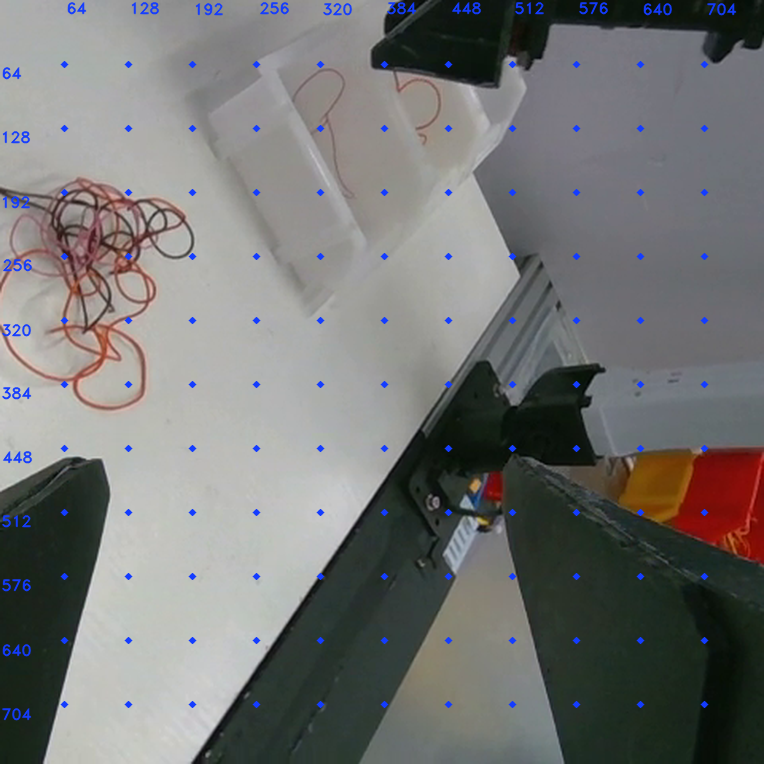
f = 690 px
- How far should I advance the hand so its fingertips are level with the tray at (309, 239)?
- Approximately 33.4 cm.
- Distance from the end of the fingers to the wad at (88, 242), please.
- Approximately 32.6 cm.
